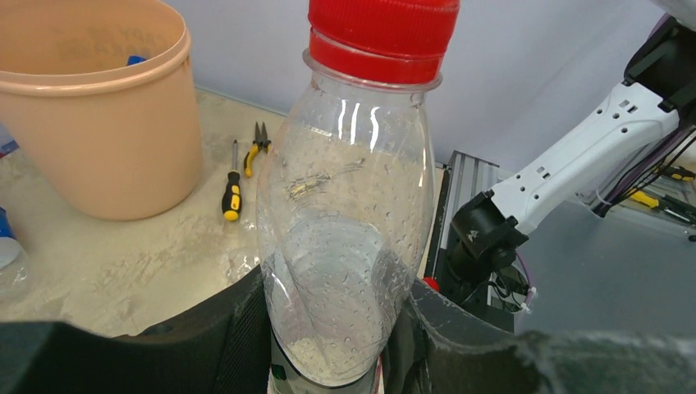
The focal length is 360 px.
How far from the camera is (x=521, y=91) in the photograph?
629mm

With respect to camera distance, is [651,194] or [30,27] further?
[651,194]

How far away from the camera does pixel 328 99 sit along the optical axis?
0.085 meters

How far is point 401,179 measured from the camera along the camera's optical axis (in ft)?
0.299

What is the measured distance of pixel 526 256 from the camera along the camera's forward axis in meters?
0.600

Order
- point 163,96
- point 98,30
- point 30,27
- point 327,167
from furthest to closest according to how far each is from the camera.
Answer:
point 98,30 > point 30,27 > point 163,96 > point 327,167

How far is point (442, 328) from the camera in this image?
72 millimetres

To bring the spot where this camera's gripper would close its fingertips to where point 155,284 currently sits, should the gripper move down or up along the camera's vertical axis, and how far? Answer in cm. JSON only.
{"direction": "down", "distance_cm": 9.0}

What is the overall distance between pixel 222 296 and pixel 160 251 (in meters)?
0.474

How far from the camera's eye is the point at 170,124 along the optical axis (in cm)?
45.0

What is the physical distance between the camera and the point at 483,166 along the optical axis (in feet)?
2.452

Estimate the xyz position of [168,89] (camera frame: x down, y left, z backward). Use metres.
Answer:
(-0.131, 0.220, -0.421)

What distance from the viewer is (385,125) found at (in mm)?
85

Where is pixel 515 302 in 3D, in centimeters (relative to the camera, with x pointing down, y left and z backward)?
(15.5, -24.2, -52.4)

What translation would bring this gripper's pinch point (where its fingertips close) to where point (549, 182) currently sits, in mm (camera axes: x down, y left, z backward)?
(-43, -237, -261)

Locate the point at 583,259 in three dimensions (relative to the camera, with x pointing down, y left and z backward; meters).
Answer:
(0.107, -0.405, -0.614)

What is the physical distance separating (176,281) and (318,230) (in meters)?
0.459

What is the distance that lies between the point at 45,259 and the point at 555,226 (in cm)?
81.2

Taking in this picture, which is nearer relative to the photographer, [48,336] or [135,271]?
[48,336]

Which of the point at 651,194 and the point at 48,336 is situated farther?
the point at 651,194

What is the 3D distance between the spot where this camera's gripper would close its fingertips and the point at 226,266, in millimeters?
401

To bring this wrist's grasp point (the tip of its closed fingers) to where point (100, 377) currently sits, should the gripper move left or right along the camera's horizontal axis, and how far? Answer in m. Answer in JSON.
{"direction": "left", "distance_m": 0.023}

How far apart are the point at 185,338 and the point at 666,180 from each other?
105.4 centimetres

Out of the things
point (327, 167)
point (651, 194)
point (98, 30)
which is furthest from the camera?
point (651, 194)

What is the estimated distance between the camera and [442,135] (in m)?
0.743

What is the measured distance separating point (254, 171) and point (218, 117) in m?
0.176

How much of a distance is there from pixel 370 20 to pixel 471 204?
422 millimetres
